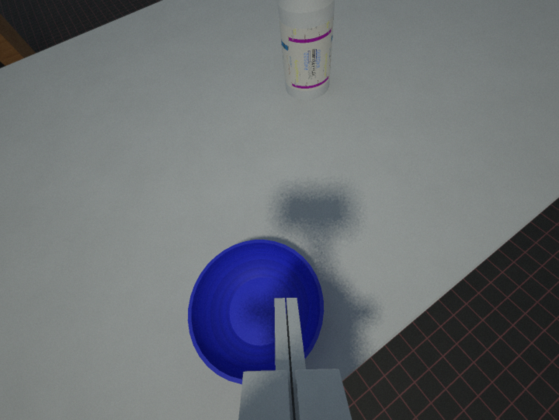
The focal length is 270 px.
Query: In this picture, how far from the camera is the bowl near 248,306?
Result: 9.9 in.
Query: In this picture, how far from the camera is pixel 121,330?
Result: 10.1 in.
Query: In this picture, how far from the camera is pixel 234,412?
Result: 8.5 in.
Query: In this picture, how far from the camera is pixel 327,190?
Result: 12.1 in.
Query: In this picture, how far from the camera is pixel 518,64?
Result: 14.7 in.
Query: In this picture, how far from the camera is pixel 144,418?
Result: 8.7 in.
